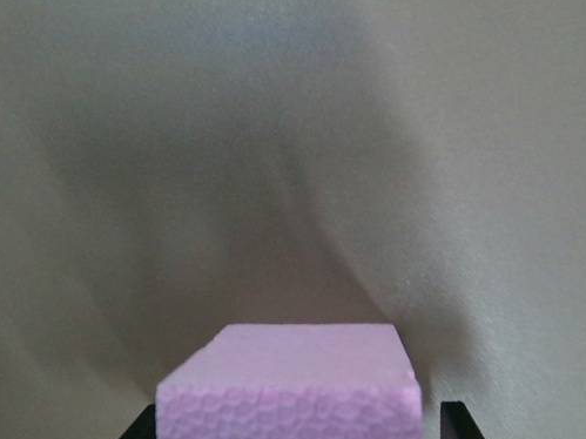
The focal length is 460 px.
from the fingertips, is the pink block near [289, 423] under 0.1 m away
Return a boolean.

True

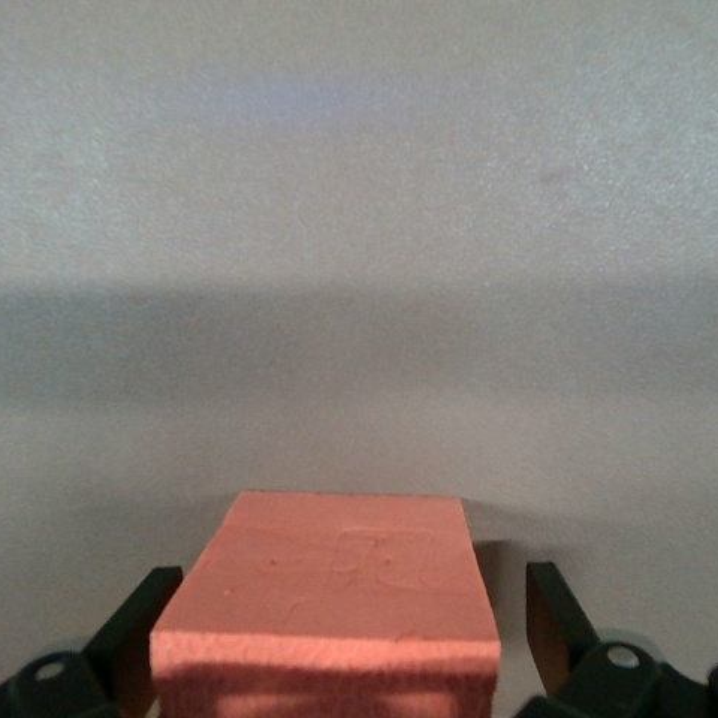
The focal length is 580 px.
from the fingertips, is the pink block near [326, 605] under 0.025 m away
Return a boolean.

False

